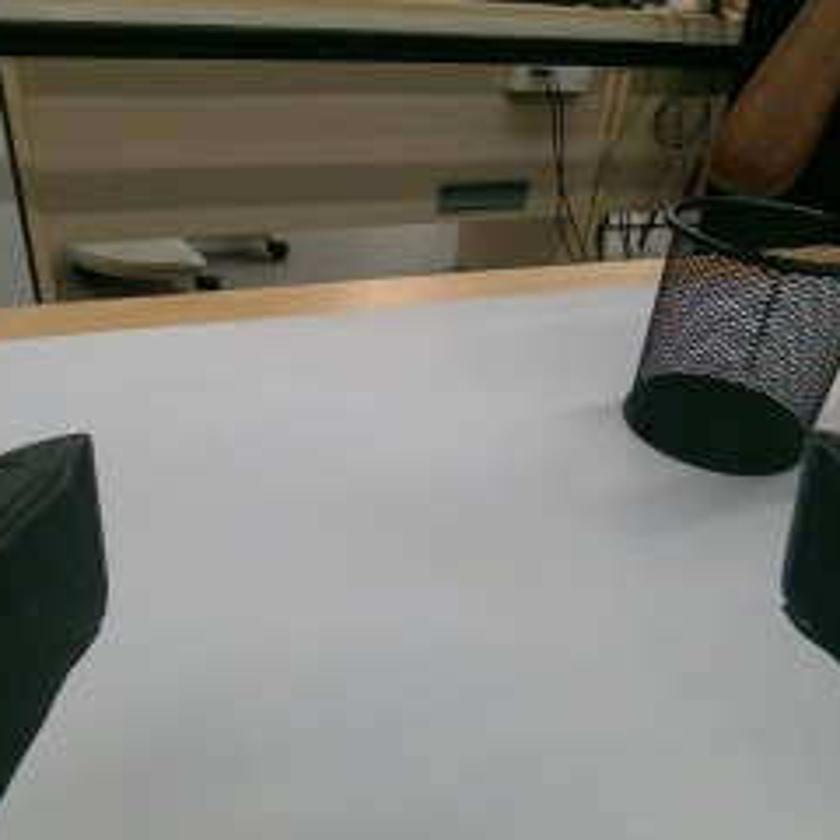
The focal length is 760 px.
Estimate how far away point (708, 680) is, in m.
0.232
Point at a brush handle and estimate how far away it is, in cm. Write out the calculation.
Pixel: (792, 89)
Edges: (761, 70), (830, 111)
Apparent size = sqrt((830 - 761)^2 + (111 - 70)^2) = 80 px
Actual size ≈ 2.6 cm
Distance = focal length * actual size / apparent size = 760 * 2.6 / 80 = 24.7 cm
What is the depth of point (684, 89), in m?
1.600
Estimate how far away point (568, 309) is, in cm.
47.9
